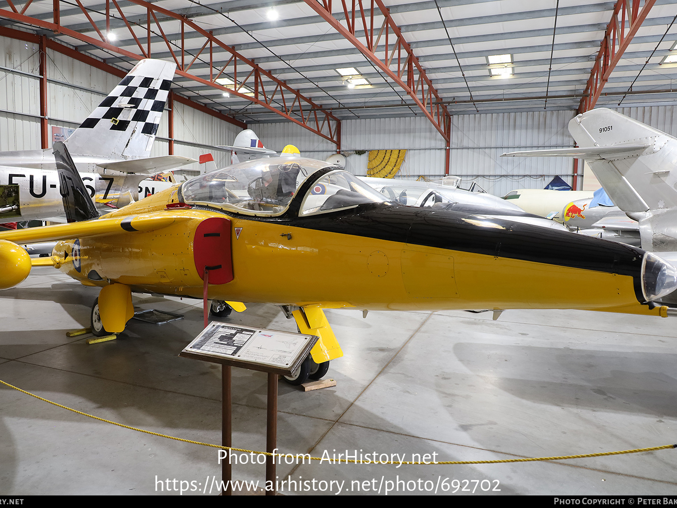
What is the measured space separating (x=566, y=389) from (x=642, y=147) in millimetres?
4402

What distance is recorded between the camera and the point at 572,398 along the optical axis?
12.9 ft

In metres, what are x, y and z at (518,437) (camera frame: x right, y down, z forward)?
(1.32, 1.35, 3.23)

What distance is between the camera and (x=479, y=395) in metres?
3.94

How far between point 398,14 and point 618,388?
12.6 m

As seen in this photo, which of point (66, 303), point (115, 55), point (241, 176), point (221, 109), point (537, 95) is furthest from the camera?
point (221, 109)

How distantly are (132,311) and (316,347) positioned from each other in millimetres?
2611

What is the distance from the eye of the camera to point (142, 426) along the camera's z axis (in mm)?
3242

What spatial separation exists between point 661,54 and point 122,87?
17719 millimetres

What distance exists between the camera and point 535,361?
193 inches

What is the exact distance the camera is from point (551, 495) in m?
2.58

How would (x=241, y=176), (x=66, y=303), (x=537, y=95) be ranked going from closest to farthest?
1. (x=241, y=176)
2. (x=66, y=303)
3. (x=537, y=95)

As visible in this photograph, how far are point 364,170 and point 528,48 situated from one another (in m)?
13.3

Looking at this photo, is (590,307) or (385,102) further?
(385,102)

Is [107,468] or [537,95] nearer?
[107,468]

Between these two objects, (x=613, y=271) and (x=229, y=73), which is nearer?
(x=613, y=271)

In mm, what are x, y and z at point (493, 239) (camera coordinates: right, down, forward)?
(992, -94, 2806)

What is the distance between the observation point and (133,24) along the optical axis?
1431cm

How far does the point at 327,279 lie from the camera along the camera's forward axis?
11.1 ft

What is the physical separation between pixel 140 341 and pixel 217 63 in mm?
16134

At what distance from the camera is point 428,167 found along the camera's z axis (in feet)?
86.1

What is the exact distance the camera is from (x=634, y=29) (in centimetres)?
1010

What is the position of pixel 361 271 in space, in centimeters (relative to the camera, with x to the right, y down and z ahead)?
(17, 13, 322)
